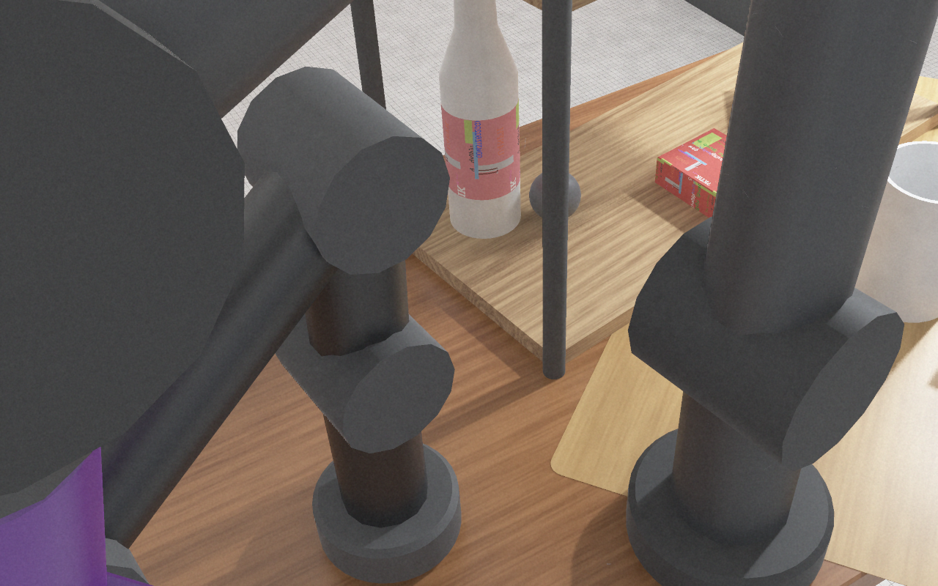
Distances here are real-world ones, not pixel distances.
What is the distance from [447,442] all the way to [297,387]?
4.94 inches

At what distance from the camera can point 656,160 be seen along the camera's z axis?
36.18 inches

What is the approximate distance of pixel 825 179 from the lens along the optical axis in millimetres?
430

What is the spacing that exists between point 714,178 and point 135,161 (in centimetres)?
73.0

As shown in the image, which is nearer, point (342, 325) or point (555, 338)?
point (342, 325)

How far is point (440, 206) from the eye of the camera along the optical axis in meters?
0.480

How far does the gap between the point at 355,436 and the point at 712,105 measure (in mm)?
589

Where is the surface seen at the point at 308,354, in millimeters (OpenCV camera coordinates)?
(-84, 32, 540)

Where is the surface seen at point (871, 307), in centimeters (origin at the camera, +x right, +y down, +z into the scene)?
(19.1, 0.7, 49.1)

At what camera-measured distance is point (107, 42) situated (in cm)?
15.6

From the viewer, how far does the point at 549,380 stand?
75.3 cm

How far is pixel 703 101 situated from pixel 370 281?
1.926 ft

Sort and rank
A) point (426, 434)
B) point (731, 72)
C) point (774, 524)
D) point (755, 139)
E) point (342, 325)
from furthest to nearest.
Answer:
1. point (731, 72)
2. point (426, 434)
3. point (774, 524)
4. point (342, 325)
5. point (755, 139)

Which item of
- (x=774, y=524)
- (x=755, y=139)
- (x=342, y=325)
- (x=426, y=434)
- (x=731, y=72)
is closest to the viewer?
(x=755, y=139)

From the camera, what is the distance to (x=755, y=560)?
594 mm

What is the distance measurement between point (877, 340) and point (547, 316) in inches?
10.14

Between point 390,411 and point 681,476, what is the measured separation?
18.0 centimetres

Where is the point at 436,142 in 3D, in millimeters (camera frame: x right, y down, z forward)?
(-79, -364, 2499)

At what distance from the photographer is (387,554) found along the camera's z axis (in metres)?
0.613

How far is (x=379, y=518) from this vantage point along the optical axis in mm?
618

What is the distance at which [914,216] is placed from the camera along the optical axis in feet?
2.352

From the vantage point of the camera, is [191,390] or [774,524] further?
[774,524]

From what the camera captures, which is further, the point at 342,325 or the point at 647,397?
the point at 647,397
